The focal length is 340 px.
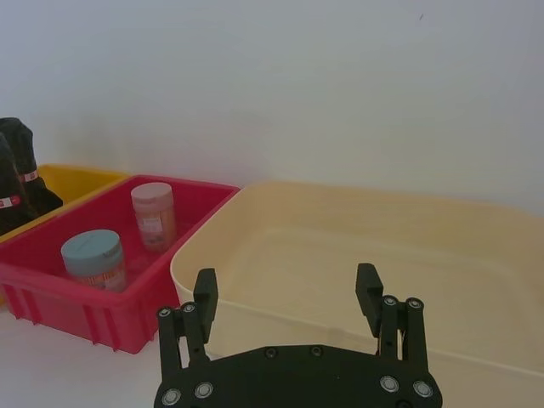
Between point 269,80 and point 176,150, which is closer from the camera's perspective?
point 269,80

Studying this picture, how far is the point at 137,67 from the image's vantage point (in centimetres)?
46.3

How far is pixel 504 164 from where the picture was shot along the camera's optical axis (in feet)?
1.210

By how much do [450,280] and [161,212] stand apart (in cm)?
35.0

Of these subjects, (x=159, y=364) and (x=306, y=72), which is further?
(x=306, y=72)

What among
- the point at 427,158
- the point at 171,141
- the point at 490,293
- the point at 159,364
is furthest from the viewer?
the point at 171,141

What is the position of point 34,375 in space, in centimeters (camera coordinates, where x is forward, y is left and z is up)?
(28.3, 20.5, -14.7)

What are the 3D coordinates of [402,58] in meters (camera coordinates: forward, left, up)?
(0.359, -0.139, 0.158)

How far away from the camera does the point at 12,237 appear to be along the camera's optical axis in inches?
13.40

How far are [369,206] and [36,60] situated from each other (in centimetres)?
53.6

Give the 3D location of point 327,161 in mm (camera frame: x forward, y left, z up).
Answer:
(441, -71, 56)

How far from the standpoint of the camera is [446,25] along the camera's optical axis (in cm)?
33.2

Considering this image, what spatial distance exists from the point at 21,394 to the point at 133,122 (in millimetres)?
365

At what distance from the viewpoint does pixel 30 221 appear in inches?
15.33

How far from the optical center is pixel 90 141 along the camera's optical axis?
539mm

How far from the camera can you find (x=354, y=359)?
0.356 ft

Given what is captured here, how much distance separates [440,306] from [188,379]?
0.313m

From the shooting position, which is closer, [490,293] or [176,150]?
[490,293]

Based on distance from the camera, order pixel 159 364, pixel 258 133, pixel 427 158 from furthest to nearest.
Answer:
pixel 258 133 > pixel 427 158 > pixel 159 364

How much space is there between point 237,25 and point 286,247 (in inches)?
11.20

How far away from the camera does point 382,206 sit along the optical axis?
0.431 m

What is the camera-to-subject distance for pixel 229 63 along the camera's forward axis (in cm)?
42.3

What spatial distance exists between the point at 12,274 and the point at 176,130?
0.276 meters
